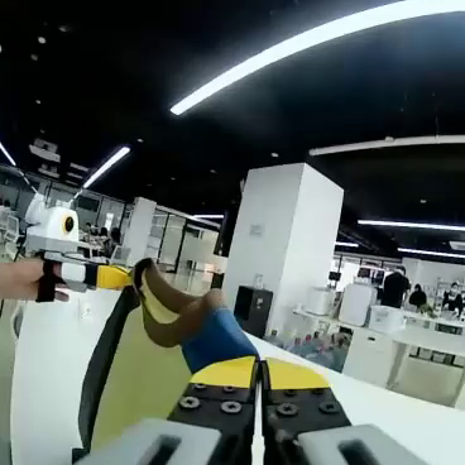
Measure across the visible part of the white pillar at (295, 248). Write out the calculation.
Physical span ≈ 136.6 cm
Edge pixels: (234, 235), (332, 256)
Apparent span = √((332 − 234)² + (256 − 235)²) = 100 px
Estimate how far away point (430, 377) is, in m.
2.798
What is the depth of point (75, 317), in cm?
88.6
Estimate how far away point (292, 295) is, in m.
3.035
